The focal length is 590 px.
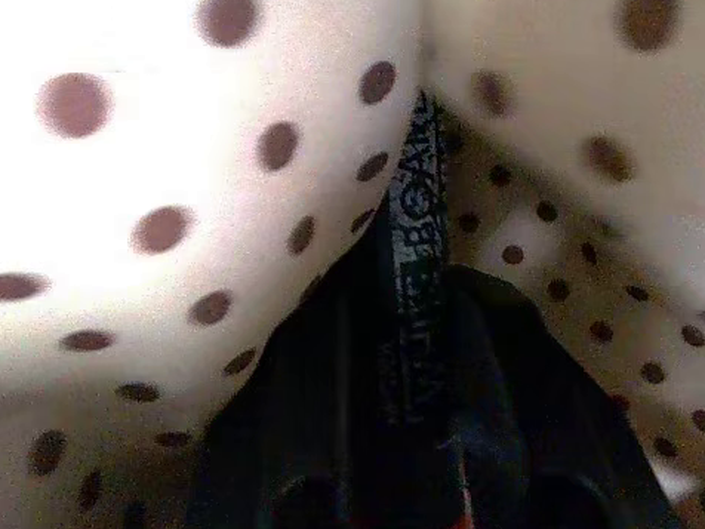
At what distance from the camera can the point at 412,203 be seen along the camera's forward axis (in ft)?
0.256

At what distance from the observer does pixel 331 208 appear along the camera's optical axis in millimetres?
65

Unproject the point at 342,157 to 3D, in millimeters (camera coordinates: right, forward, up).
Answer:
(-1, 60, 11)

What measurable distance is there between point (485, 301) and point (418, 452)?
0.025 metres

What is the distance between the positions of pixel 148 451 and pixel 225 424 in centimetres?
1.4

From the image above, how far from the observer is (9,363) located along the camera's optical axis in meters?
0.059

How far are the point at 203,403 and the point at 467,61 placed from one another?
0.163ft

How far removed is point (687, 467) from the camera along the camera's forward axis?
93mm

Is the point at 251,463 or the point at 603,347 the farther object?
the point at 603,347

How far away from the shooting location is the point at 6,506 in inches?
2.46

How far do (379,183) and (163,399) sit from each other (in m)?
0.036

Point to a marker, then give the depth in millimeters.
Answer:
[409, 268], 80 millimeters

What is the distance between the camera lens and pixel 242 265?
61mm

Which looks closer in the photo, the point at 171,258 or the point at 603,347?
the point at 171,258

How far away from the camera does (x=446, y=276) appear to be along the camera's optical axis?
0.269 ft

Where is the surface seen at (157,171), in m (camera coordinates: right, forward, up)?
(-0.017, 0.052, 0.008)

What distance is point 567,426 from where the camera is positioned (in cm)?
6.3
